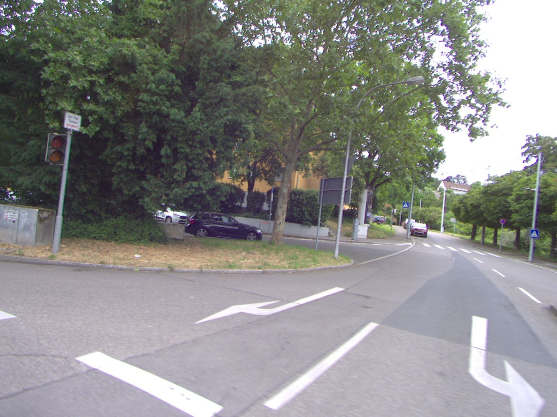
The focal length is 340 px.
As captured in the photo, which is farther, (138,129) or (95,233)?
(95,233)

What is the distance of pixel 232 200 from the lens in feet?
99.6

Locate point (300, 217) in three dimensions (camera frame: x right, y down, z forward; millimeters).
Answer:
(1804, 729, 28475)

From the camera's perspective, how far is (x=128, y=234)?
1145 centimetres

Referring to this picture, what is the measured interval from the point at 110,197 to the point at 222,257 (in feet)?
15.9

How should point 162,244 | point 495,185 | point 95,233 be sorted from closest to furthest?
point 95,233 → point 162,244 → point 495,185

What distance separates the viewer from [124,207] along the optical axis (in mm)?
11747

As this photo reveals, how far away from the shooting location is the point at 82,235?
11.1 m

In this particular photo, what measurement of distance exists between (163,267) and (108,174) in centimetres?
457

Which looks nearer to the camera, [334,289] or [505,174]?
[334,289]

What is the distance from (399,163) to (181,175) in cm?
1145

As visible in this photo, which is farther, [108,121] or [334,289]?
[108,121]

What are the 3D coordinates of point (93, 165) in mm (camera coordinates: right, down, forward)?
(-6170, -1390, 11154)

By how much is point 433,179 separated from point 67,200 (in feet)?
112

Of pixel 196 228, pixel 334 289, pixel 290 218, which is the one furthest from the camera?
pixel 290 218

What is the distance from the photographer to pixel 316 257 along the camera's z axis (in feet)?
43.7

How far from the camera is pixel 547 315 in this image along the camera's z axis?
8067 millimetres

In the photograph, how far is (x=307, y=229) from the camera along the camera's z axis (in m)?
28.8

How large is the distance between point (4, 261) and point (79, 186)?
10.9 ft

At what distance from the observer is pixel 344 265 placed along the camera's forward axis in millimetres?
12917

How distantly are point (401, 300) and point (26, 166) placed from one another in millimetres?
11086

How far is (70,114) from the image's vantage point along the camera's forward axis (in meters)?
8.88

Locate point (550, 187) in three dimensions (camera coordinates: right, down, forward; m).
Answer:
(19.99, -1.47, 26.42)
